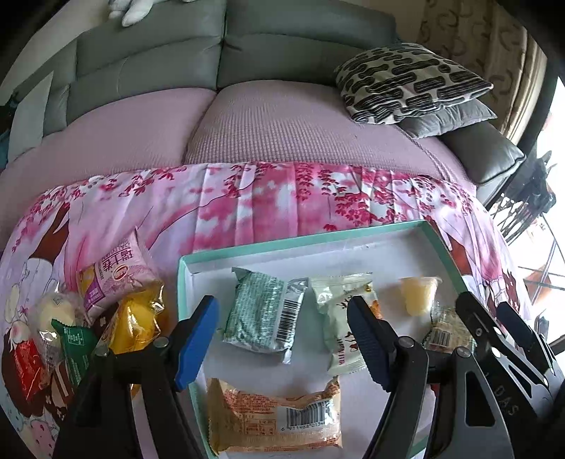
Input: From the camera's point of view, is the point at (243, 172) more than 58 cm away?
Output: No.
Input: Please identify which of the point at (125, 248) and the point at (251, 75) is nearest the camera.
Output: The point at (125, 248).
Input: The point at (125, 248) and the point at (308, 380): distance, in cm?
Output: 19.9 cm.
